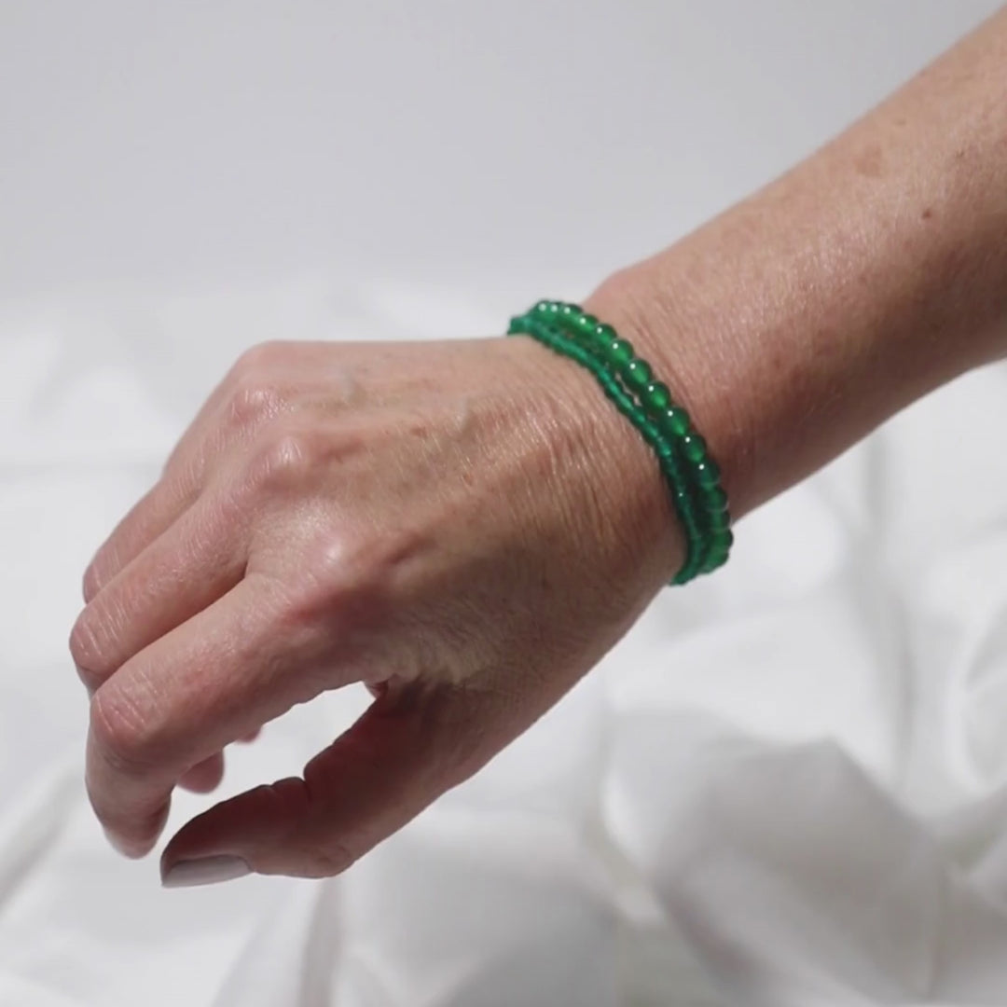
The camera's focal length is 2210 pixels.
Q1. Give the depth of the green beaded bracelet at pixel x=649, y=422 relative to the camera. Give it in metres. Digits only.
A1. 0.445

Q2. From this vantage point, how far off is pixel x=362, y=749 in metres? Digits only.
A2. 0.432

Q3. Depth to pixel x=987, y=327, please. Give it in metres. Digits only.
A3. 0.473

Q4. camera to pixel x=316, y=433 distance pls
Give it in metres. Digits only.
A4. 0.427

Q5. Need depth of pixel x=602, y=318 from the camera. Give it in metres. Digits only.
A5. 0.469

Q6. Quick check: how far is pixel x=987, y=327 from the green beaded bracelet at pixel x=649, y=422 in metres? Digits only.
A6. 0.082

Q7. How far does pixel x=362, y=749 sit from pixel x=316, y=433 in metres? Digits only.
A7. 0.062

